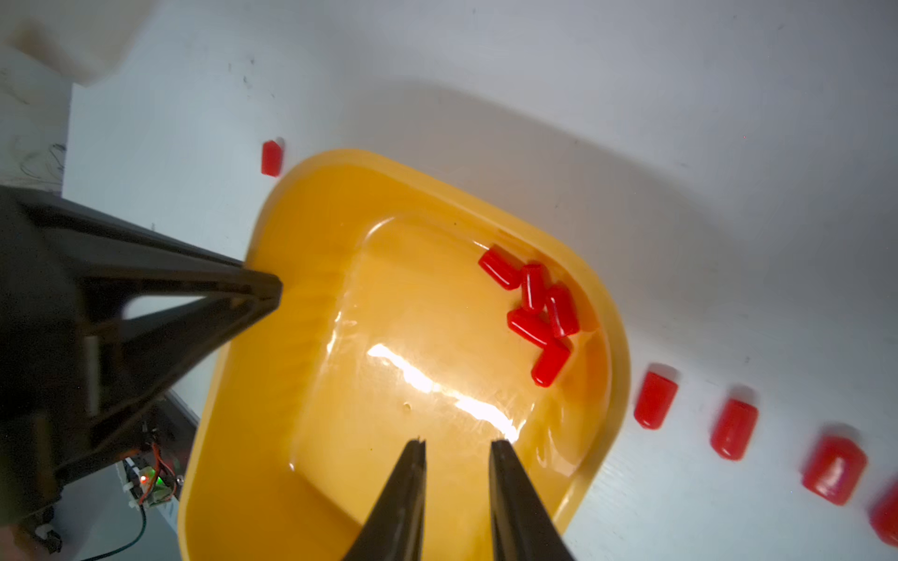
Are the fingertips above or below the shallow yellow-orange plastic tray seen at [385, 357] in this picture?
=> Below.
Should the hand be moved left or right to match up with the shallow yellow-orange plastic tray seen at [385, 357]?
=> Left.
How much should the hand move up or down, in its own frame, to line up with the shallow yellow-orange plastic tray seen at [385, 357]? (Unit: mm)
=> Down by 46 mm.
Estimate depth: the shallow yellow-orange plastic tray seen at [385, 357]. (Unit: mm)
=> About 205 mm.
